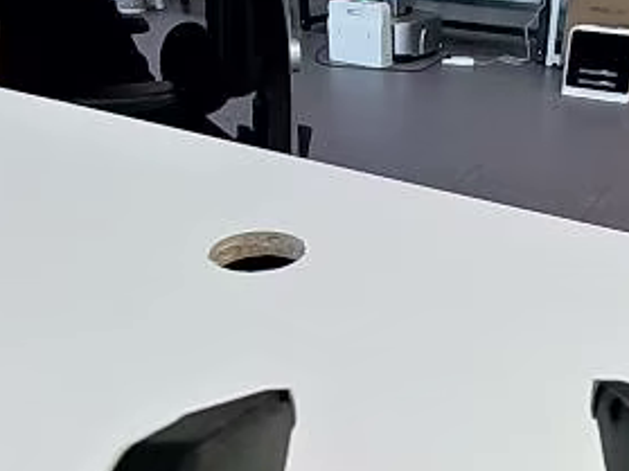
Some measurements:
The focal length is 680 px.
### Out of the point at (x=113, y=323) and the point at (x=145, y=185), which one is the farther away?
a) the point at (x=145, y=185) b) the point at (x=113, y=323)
a)

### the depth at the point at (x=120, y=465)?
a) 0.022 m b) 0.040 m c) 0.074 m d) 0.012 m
c)

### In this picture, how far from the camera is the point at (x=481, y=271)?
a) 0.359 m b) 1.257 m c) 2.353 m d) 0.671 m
a)

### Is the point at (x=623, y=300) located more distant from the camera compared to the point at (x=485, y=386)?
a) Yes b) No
a)

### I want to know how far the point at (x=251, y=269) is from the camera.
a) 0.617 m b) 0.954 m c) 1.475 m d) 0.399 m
d)

